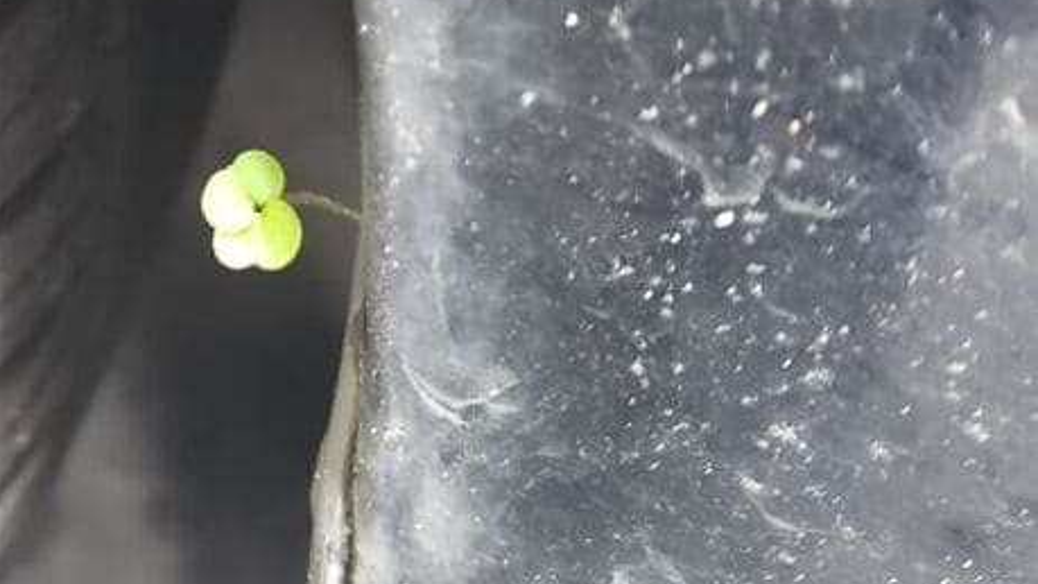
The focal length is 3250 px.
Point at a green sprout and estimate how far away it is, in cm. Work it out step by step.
Location: (258, 213)
Edges: (200, 202), (356, 222)
Span in pixels = √((356 − 200)² + (222 − 202)²) = 157 px
Real span ≈ 1.9 cm
Depth = focal length × real span / span in pixels = 3250 × 1.9 / 157 = 39.3 cm
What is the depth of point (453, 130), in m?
0.340
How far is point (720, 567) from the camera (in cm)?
37.0
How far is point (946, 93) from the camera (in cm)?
31.7
